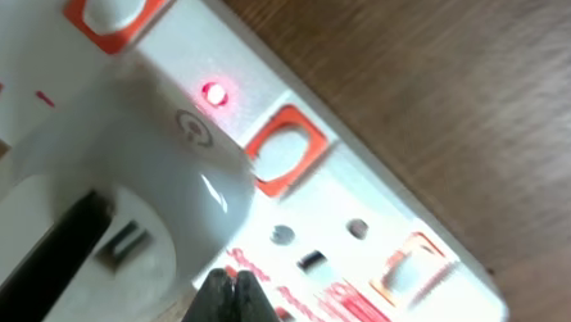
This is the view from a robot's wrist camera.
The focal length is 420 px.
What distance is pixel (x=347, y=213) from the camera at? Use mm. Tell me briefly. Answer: 121 mm.
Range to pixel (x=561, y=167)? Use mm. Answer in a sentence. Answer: The depth is 143 mm.
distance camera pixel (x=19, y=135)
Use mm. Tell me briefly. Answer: 105 mm from the camera.
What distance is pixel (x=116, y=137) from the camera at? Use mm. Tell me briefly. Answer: Maybe 73 mm.
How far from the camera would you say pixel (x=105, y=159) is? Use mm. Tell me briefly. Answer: 73 mm or so.
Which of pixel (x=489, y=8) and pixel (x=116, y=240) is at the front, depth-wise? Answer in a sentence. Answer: That would be pixel (x=116, y=240).
